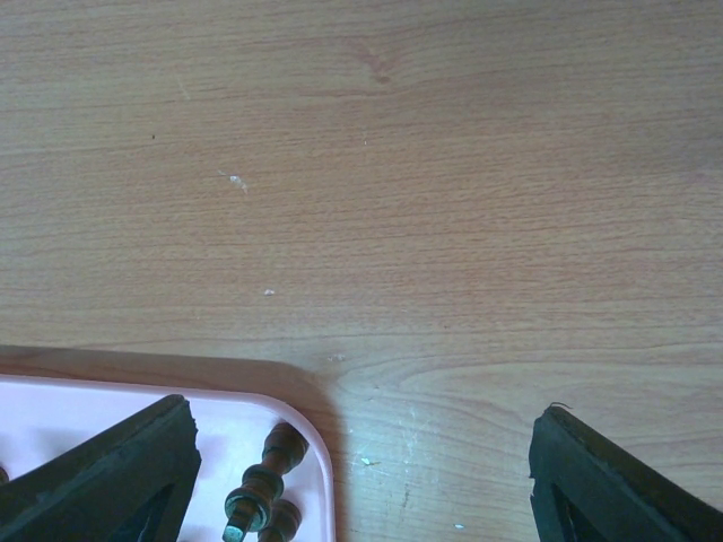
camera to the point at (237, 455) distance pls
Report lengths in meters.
approx. 0.200 meters

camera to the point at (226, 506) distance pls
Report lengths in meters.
approx. 0.150 meters

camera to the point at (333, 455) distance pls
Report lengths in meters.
approx. 0.192 meters

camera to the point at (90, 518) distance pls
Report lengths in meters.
approx. 0.061 meters

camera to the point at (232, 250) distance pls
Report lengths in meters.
approx. 0.183 meters

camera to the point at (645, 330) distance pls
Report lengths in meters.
approx. 0.156 meters

